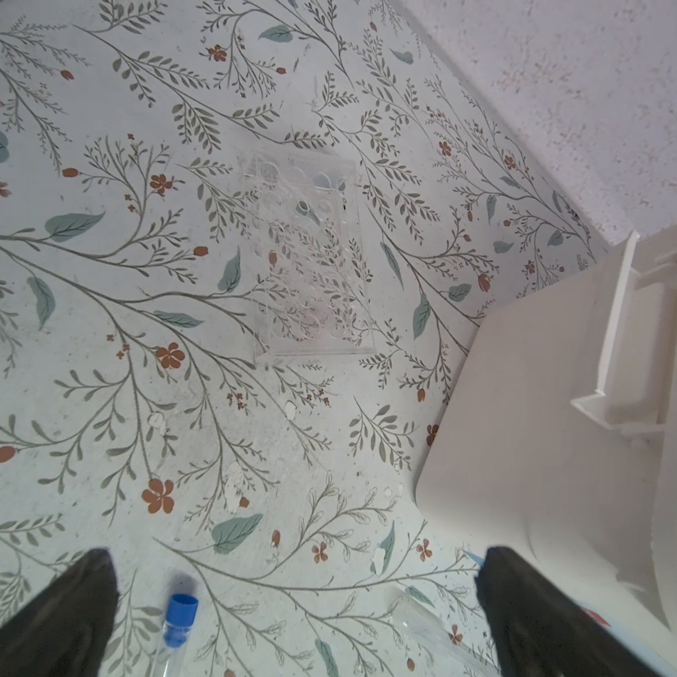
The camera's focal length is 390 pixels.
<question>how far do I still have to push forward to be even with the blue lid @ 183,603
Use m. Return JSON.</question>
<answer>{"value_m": 0.068}</answer>
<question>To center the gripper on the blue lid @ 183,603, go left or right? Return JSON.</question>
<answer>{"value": "left"}</answer>
